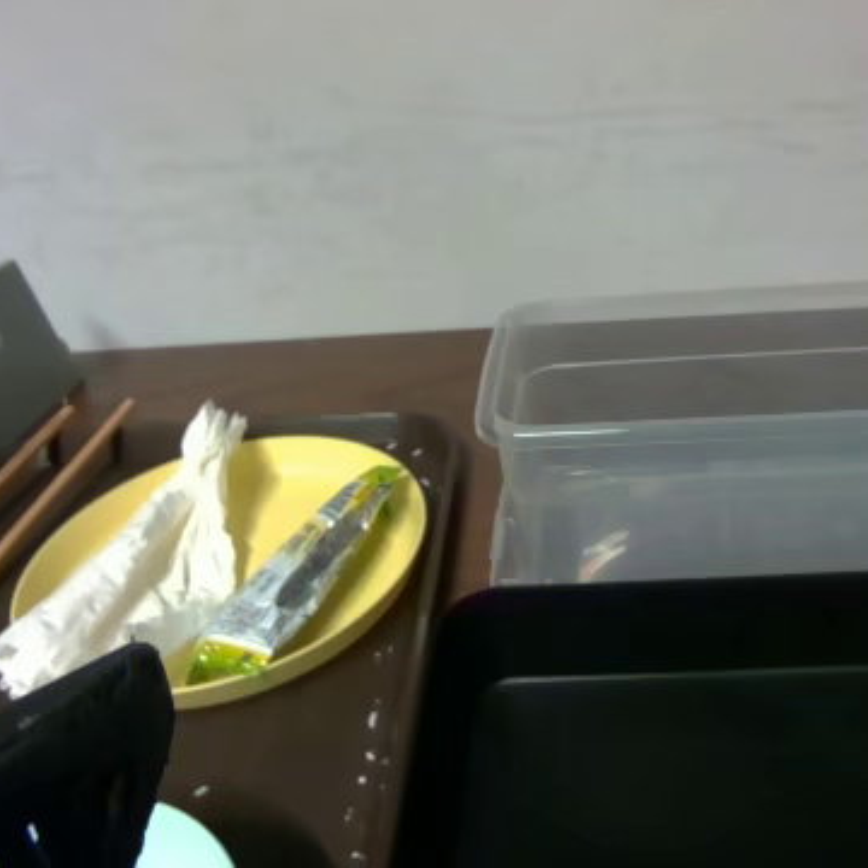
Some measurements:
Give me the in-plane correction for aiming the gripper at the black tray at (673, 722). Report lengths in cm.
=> 5 right, 14 down
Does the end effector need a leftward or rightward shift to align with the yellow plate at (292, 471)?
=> left
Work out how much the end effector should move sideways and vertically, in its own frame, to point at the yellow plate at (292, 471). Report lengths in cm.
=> 14 left, 12 down
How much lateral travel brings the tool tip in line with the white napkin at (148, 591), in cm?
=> 18 left
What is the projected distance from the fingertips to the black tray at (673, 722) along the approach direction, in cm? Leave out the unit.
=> 14
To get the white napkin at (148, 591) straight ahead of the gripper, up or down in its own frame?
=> down
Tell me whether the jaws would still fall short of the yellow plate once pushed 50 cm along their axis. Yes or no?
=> no
